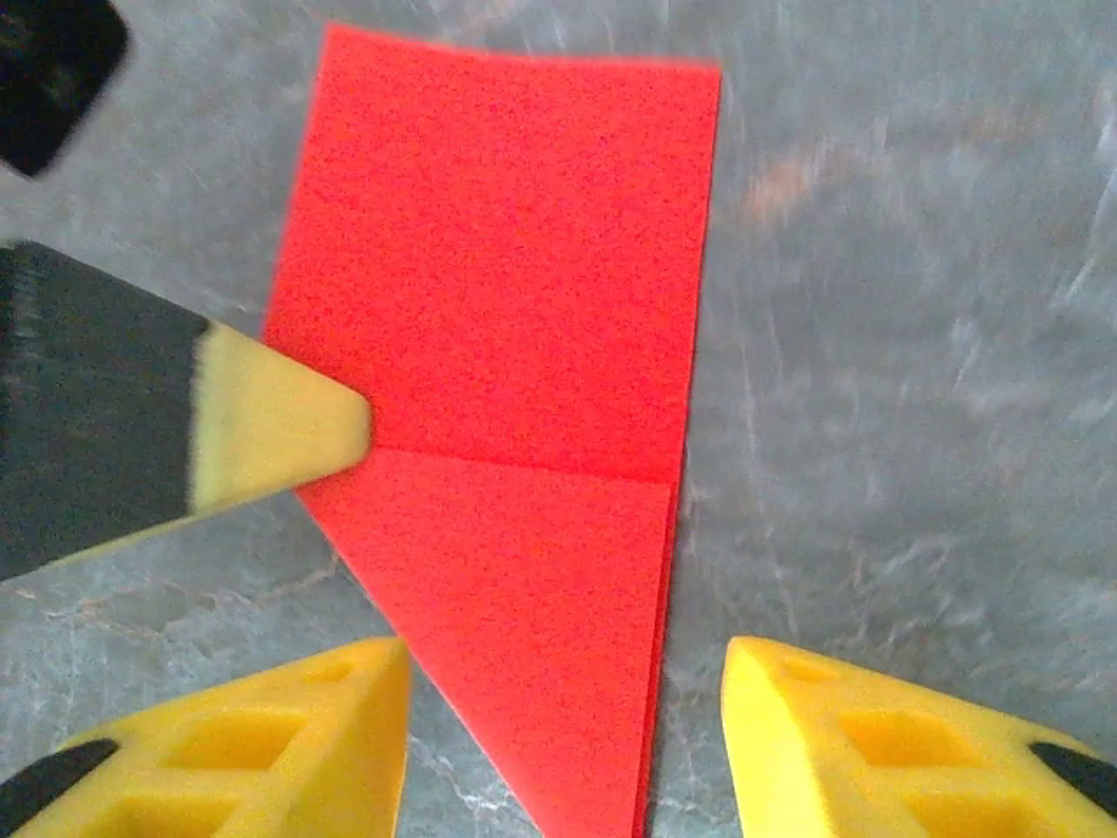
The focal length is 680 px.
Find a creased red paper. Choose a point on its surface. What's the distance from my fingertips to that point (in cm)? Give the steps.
Where the fingertips would meet: pixel (568, 669), depth ≈ 9.3 cm
Creased red paper: pixel (524, 262), depth ≈ 17.1 cm
Forward = object depth − fingertip depth = 17.1 − 9.3 = 7.8 cm
Right of the fingertips ≈ -1.1 cm
Down from the fingertips ≈ -7.3 cm
Straight-line distance = √(forward² + right² + down²) = √(7.8² + (-1.1)² + (-7.3)²) = 10.7 cm
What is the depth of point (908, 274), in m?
0.140
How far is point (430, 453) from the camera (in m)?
0.165
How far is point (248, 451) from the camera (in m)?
0.128
